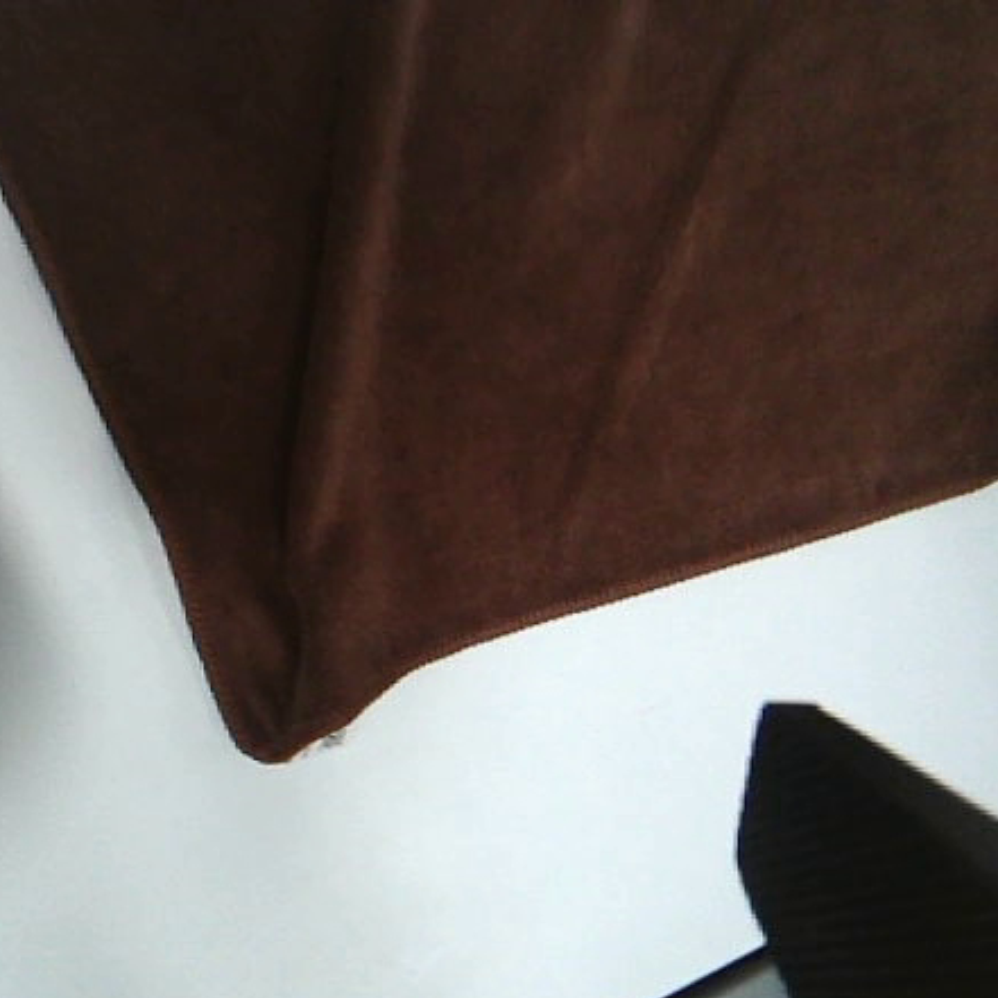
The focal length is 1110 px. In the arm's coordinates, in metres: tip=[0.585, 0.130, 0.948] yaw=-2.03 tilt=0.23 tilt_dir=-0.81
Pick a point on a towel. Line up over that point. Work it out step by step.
Towel: pixel (573, 320)
Spot straight below the gripper: (269, 495)
Error right in the picture ~ 0.091 m
Error up in the picture ~ 0.053 m
Picture right, in the arm's axes = (cos(yaw), sin(yaw)) = (cos(-2.03), sin(-2.03)) = (-0.443, -0.896)
Picture up, in the arm's axes = (-sin(yaw), cos(yaw)) = (0.896, -0.443)
Move = error right * picture right + error up * picture up = 0.091 * (-0.443, -0.896) + 0.053 * (0.896, -0.443) = (0.007, -0.105) m
Goal = tip + move = (0.585, 0.130) + (0.007, -0.105) = (0.592, 0.025) m
Length of the move = sqrt(0.007**2 + (-0.105)**2) = 0.105 m
Lined up before moving (within 0.02 m)? 0.105 >= 0.02, so no
